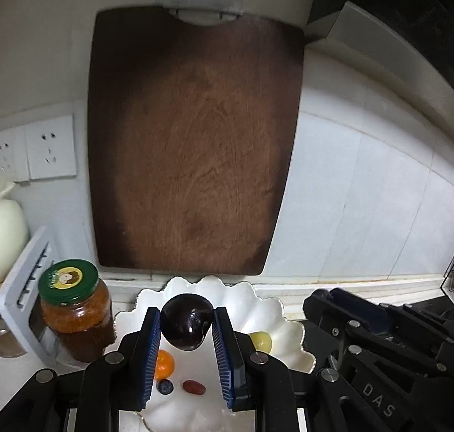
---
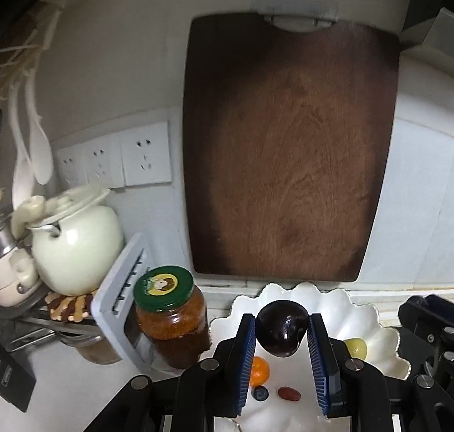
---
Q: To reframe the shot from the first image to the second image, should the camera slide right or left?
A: left
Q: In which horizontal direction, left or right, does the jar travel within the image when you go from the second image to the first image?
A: left
